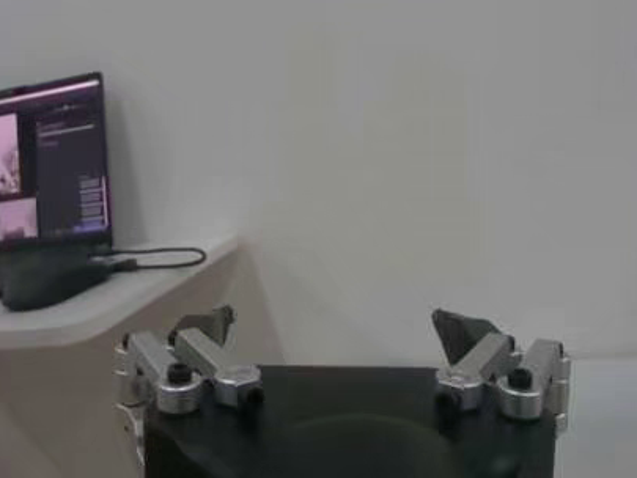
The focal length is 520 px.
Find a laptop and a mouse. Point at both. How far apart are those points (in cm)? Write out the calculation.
Laptop: at (7, 145), depth ≈ 75.2 cm
Mouse: at (41, 285), depth ≈ 45.8 cm
Offset in the image plane ≈ 25.7 cm
Depth offset = 75.2 - 45.8 = 29.4 cm
Distance = √(offset in the image plane² + depth offset²) = √(25.7² + 29.4²) = 39.0 cm
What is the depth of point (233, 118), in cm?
71.3
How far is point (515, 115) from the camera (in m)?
0.64
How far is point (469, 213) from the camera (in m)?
0.66
